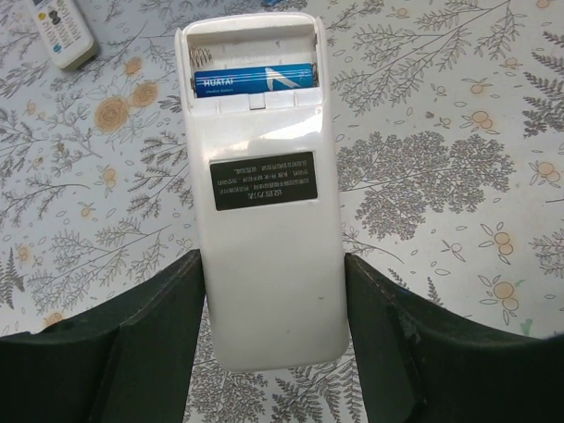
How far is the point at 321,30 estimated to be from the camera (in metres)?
0.127

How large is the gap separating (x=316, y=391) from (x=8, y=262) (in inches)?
12.68

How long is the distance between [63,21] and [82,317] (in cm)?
42.1

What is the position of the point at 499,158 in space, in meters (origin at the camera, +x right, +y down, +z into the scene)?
(0.163, -0.039, 0.272)

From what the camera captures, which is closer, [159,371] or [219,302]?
[159,371]

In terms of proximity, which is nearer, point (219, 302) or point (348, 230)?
point (219, 302)

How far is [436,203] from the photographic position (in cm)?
27.5

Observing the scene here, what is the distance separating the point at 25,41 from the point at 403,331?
20.75 inches

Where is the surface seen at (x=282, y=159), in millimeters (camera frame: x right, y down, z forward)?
(0, -18, 126)

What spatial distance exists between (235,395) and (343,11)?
34.2cm

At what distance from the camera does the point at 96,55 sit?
1.282 feet

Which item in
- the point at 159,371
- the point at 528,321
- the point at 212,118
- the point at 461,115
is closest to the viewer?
the point at 159,371

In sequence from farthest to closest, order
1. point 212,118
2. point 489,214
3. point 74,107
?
point 74,107 → point 489,214 → point 212,118

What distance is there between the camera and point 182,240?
0.316m

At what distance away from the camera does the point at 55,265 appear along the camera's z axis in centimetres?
34.1

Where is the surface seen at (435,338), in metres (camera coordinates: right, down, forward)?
(0.028, 0.023, 0.065)

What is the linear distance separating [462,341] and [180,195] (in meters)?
0.295

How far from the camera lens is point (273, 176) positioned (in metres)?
0.127

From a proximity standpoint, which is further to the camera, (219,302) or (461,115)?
(461,115)

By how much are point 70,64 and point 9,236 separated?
0.617ft

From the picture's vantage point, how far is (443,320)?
0.080 metres

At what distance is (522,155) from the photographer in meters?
0.269

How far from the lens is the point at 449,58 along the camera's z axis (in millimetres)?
299
